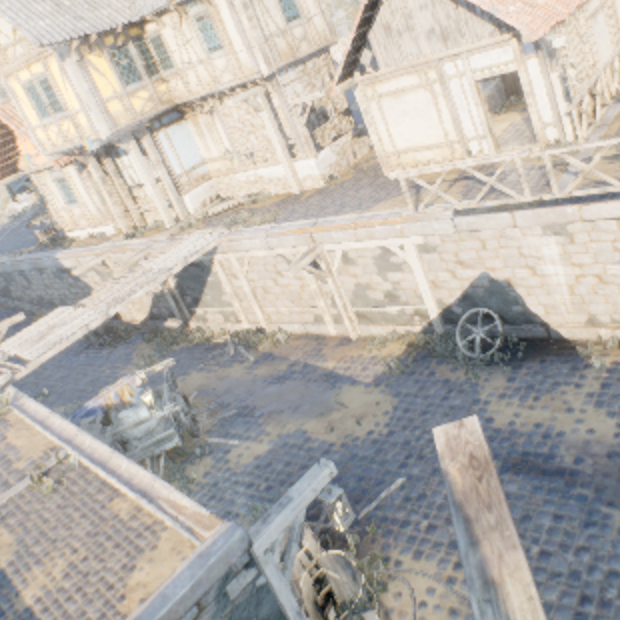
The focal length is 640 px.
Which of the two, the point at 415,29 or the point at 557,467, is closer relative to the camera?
the point at 557,467

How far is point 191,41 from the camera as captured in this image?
65.2 feet

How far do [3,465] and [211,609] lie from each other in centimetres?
604

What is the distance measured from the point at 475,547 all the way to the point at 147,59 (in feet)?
70.4

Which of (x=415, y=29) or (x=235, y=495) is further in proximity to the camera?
(x=415, y=29)

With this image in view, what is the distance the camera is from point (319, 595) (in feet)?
37.2

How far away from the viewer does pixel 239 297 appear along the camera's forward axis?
67.9 feet

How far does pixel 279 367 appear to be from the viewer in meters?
18.5

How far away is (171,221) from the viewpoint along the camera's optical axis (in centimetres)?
2263

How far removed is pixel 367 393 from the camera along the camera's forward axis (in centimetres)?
1571

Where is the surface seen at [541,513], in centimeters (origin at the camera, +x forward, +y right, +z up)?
(1081, 381, -322)

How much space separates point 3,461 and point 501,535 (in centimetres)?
1166

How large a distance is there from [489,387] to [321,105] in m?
11.6

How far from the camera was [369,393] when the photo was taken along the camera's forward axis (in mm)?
15677

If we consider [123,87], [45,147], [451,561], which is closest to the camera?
[451,561]

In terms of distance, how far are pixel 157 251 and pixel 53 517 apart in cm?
1258

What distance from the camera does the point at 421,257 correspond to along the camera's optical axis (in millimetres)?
15426

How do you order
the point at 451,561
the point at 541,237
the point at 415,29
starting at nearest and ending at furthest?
1. the point at 451,561
2. the point at 541,237
3. the point at 415,29

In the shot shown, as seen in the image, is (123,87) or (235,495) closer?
(235,495)

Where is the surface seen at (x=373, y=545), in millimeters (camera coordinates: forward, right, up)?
(11754, 1146, -3956)

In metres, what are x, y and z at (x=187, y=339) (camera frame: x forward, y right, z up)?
(22.30, -4.07, -0.80)

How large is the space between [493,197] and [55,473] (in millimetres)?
10305

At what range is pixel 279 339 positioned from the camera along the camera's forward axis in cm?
1986
